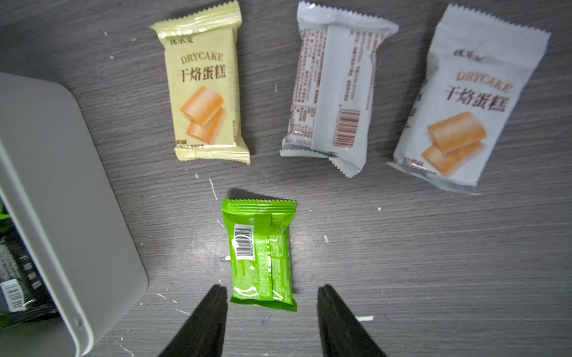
Query: Please say which is farther from the gripper's fingertips: the green packet at (257, 220) or the white packet at (485, 52).
Result: white packet
Query: To bring the white packet at (485, 52) to the pale yellow packet at (197, 37), is the motion to the right or to the left in the image?
Result: left
Query: Using the green packet at (257, 220) as the origin, is the pale yellow packet at (197, 37) up or down along the image's vertical axis?
Result: up
